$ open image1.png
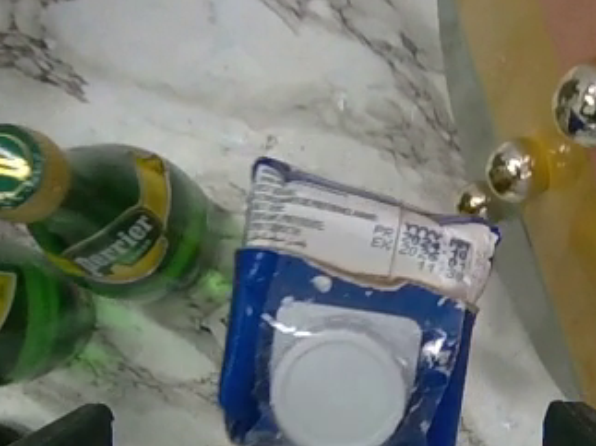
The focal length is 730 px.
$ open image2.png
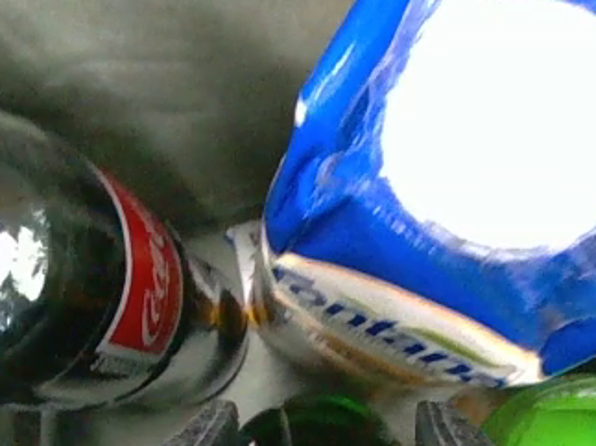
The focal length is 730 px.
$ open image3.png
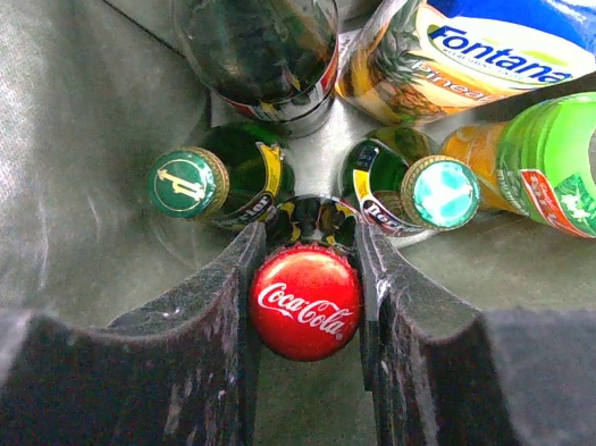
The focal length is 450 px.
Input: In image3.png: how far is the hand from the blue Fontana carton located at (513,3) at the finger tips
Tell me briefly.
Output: That's about 9 cm.
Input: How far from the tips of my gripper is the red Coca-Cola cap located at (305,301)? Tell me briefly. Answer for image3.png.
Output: roughly 5 cm
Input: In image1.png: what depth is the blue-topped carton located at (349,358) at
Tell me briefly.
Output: Roughly 15 cm.
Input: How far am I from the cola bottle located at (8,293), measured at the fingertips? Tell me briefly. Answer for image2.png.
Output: About 6 cm from the cola bottle located at (8,293).
